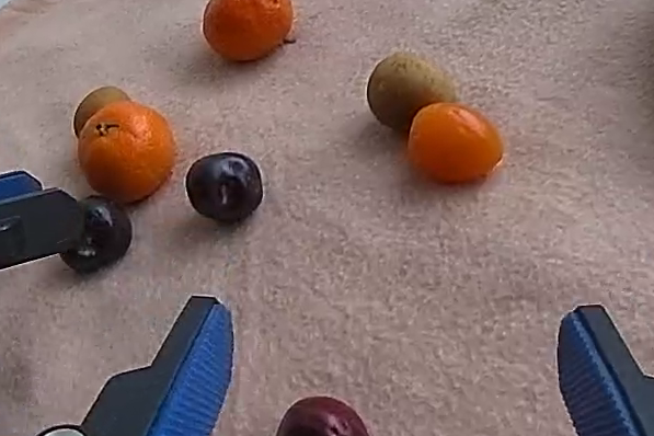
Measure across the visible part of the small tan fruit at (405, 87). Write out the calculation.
True size ≈ 2.7 cm
Edges: (371, 110), (438, 67)
Size in the image = √((438 − 371)² + (110 − 67)²) = 80 px
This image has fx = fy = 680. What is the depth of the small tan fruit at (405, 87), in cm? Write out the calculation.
Distance = focal length × true size / size in the image = 680 × 2.7 / 80 = 23.0 cm
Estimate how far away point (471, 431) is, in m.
0.150
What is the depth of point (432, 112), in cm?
20.6
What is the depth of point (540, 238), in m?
0.184
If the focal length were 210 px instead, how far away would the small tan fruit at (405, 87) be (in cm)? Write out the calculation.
Distance = focal length × true size / size in the image = 210 × 2.7 / 80 = 7.1 cm
